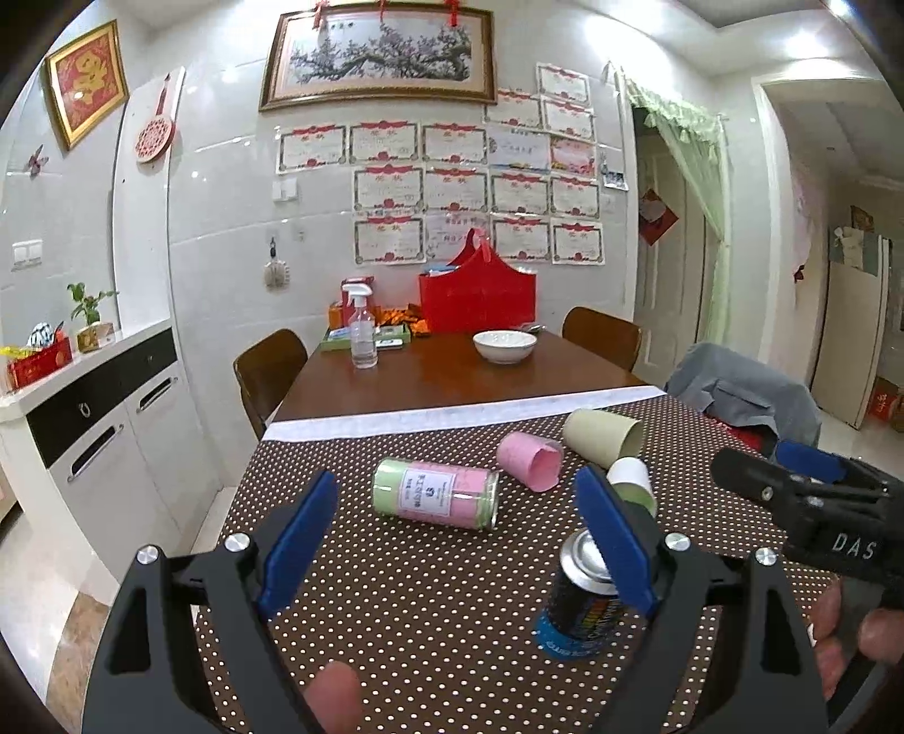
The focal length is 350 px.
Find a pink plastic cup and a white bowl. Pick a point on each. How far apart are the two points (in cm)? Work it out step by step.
Pink plastic cup: pixel (531, 459), depth ~ 39.9 cm
White bowl: pixel (500, 348), depth ~ 85.4 cm
Offset across the image ~ 17.3 cm
Depth offset = 85.4 - 39.9 = 45.5 cm
Distance = sqrt(offset across the image**2 + depth offset**2) = sqrt(17.3**2 + 45.5**2) = 48.7 cm
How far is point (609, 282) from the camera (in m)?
1.517
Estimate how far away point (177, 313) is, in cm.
111.2
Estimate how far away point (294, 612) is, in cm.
24.3
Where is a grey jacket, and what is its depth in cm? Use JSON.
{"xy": [717, 380], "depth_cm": 74.0}
